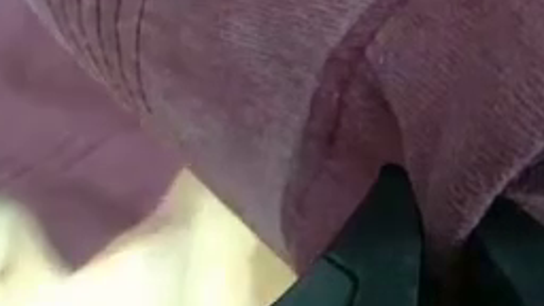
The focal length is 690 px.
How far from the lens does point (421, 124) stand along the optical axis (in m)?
0.094

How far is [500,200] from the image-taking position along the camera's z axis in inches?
3.42

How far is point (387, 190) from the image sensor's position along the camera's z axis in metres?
0.094

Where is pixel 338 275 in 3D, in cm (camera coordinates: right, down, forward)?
(0.7, 1.2, 7.2)

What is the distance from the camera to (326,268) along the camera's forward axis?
2.89 inches

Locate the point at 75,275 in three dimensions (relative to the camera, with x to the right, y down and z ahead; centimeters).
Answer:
(-9.7, 6.0, 37.3)

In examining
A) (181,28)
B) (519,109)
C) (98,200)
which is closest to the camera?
(519,109)

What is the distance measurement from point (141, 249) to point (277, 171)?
275 mm

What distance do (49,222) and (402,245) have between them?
310mm

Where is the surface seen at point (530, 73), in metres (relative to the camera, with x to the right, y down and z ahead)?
(0.032, -0.010, 0.083)

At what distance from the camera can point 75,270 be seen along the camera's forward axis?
369 millimetres

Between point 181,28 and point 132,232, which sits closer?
point 181,28

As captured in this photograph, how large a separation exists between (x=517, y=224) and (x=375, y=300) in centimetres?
2.5

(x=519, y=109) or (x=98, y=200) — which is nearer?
(x=519, y=109)

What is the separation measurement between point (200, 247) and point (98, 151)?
0.258 feet

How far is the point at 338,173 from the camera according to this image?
4.27 inches

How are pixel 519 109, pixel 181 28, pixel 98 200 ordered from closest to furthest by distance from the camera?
pixel 519 109
pixel 181 28
pixel 98 200

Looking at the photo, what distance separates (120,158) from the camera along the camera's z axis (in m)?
0.338

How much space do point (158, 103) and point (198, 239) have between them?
0.260 metres

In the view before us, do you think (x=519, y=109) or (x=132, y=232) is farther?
(x=132, y=232)

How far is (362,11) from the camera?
9.8 centimetres

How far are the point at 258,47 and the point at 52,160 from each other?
0.833ft

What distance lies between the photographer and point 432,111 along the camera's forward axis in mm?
92
